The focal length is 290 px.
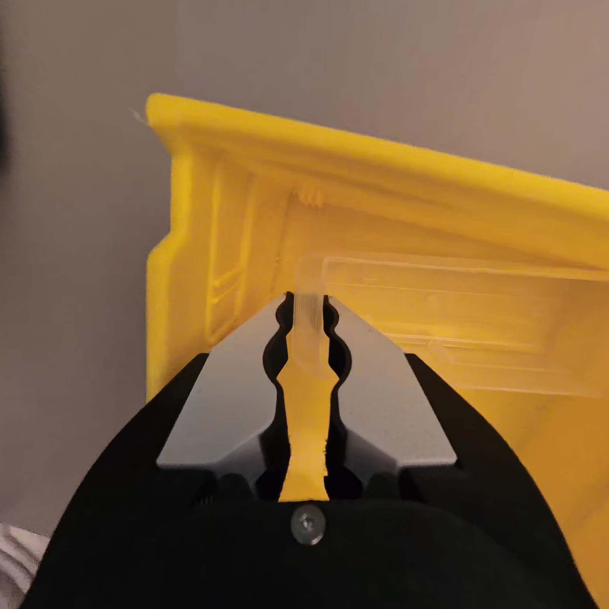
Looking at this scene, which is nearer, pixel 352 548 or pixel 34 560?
pixel 352 548

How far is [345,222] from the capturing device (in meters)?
0.164

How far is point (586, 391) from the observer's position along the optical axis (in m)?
0.147

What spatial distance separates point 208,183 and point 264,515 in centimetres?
8.6

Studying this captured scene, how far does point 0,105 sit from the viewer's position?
6.92 inches

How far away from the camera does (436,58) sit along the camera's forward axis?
0.455ft

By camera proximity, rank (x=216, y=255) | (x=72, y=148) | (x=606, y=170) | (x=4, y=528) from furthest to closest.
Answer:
(x=4, y=528) → (x=72, y=148) → (x=606, y=170) → (x=216, y=255)

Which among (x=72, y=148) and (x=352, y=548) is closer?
(x=352, y=548)

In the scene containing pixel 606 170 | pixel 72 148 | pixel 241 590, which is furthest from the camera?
pixel 72 148

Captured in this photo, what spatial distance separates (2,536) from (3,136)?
48.7 centimetres

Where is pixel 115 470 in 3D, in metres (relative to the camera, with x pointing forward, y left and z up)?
(0.061, 0.040, -0.035)

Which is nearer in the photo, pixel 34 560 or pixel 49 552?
pixel 49 552

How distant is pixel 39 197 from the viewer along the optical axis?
0.189 metres

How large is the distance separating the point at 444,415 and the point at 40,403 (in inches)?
12.33

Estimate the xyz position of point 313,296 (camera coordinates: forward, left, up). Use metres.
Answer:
(0.128, -0.004, 0.003)

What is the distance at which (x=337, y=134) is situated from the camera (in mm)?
64

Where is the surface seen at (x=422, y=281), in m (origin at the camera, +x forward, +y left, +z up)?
(0.168, -0.069, 0.013)

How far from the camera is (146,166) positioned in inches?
6.84

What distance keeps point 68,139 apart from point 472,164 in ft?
0.699

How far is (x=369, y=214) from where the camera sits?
16.0cm

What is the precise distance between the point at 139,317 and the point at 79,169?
9.3 centimetres

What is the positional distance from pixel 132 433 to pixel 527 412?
218mm

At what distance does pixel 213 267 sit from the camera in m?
0.104
